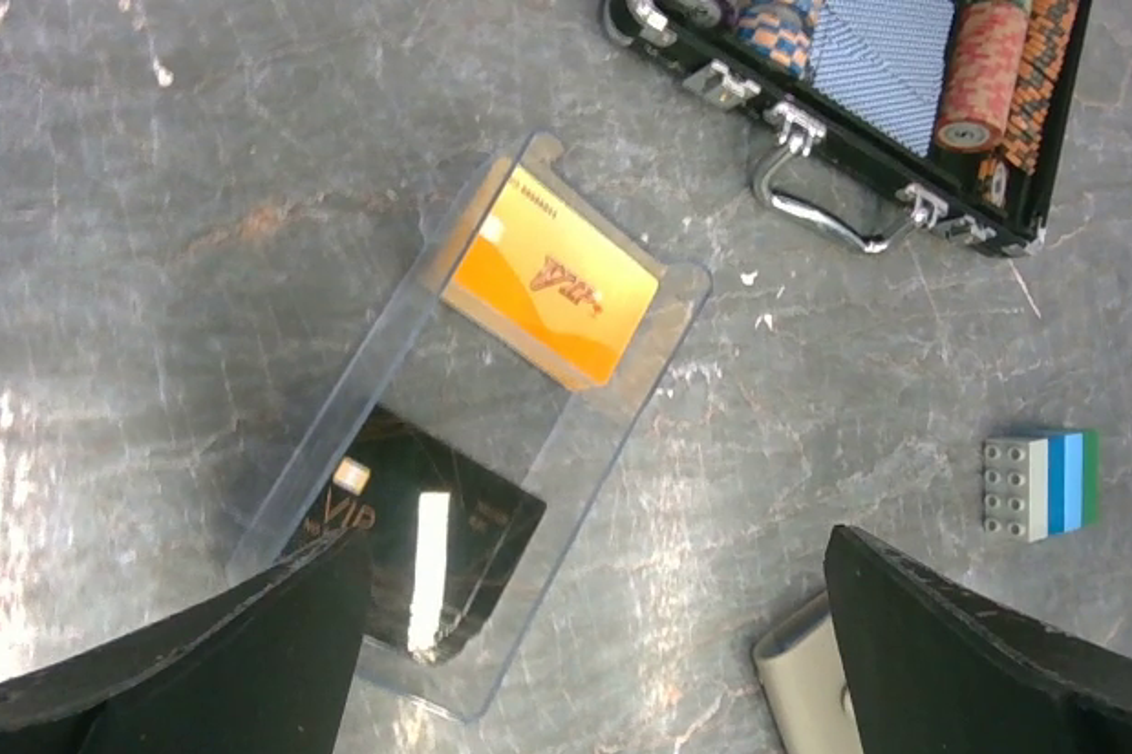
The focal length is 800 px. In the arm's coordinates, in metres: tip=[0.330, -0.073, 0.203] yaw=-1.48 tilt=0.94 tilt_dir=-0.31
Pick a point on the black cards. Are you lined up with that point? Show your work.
Black cards: pixel (432, 549)
Spot straight below the gripper: (392, 476)
Error right in the picture ~ 0.015 m
Error up in the picture ~ -0.029 m
Picture right, in the arm's axes = (cos(yaw), sin(yaw)) = (cos(-1.48), sin(-1.48)) = (0.091, -0.996)
Picture up, in the arm's axes = (-sin(yaw), cos(yaw)) = (0.996, 0.091)
Move = error right * picture right + error up * picture up = 0.015 * (0.091, -0.996) + (-0.029) * (0.996, 0.091) = (-0.028, -0.018) m
New position = tip + move = (0.330, -0.073) + (-0.028, -0.018) = (0.302, -0.091) m
Length of the move = sqrt((-0.028)**2 + (-0.018)**2) = 0.033 m
Lined up (within 0.02 m)? 0.033 >= 0.02, so no
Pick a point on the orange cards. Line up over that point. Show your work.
Orange cards: pixel (551, 302)
Spot straight below the gripper: (392, 476)
Error right in the picture ~ 0.066 m
Error up in the picture ~ 0.067 m
Picture right, in the arm's axes = (cos(yaw), sin(yaw)) = (cos(-1.48), sin(-1.48)) = (0.091, -0.996)
Picture up, in the arm's axes = (-sin(yaw), cos(yaw)) = (0.996, 0.091)
Move = error right * picture right + error up * picture up = 0.066 * (0.091, -0.996) + 0.067 * (0.996, 0.091) = (0.073, -0.060) m
New position = tip + move = (0.330, -0.073) + (0.073, -0.060) = (0.403, -0.133) m
Length of the move = sqrt(0.073**2 + (-0.060)**2) = 0.094 m
Lined up before moving (within 0.02 m)? 0.094 >= 0.02, so no
